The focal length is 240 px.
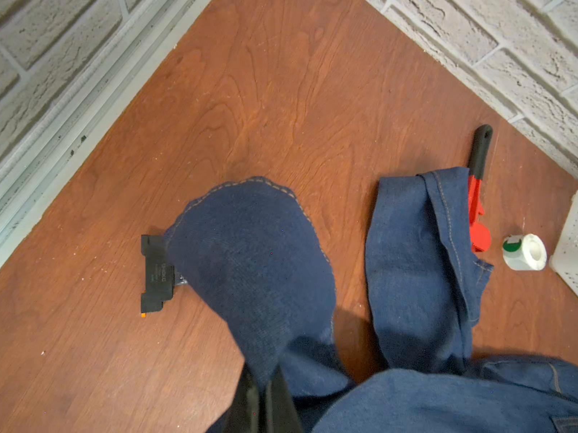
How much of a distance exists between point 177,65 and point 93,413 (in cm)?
36.9

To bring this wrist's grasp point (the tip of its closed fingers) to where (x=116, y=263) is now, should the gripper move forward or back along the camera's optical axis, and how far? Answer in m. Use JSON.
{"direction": "forward", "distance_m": 0.142}

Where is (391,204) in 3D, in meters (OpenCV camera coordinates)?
(0.137, -0.015, 0.352)

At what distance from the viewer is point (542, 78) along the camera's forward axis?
46.3 cm

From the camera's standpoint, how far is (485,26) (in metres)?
0.431

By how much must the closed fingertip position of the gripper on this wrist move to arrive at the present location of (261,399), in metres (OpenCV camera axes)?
(0.003, -0.003, -0.022)

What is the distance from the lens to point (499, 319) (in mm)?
417

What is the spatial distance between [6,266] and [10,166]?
0.407ft

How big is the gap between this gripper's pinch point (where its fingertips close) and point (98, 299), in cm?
22.5

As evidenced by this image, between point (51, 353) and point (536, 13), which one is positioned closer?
point (51, 353)

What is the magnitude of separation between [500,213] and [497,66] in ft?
0.771

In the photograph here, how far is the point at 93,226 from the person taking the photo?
9.15 inches

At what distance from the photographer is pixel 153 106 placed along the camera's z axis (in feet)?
0.915

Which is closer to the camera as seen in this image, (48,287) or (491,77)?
(48,287)

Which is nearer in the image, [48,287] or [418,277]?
[48,287]

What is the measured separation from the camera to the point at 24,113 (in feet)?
0.788

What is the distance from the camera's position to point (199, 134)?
0.293 meters

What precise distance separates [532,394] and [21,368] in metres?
0.565

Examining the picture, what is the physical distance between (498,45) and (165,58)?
0.518m

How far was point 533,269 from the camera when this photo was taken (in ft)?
1.399

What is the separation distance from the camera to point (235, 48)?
1.100 feet

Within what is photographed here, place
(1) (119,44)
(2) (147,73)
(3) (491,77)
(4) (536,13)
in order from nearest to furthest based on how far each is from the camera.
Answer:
1. (2) (147,73)
2. (1) (119,44)
3. (4) (536,13)
4. (3) (491,77)

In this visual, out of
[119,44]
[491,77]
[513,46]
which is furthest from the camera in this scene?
[491,77]

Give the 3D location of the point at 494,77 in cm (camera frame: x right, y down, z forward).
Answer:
(35.7, -22.9, 48.4)

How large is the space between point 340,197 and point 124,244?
0.897 feet

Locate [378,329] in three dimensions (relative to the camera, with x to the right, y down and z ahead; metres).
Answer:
(0.114, 0.138, 0.328)

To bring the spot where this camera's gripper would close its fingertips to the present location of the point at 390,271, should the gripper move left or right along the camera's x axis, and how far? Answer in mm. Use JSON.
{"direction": "right", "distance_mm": 147}
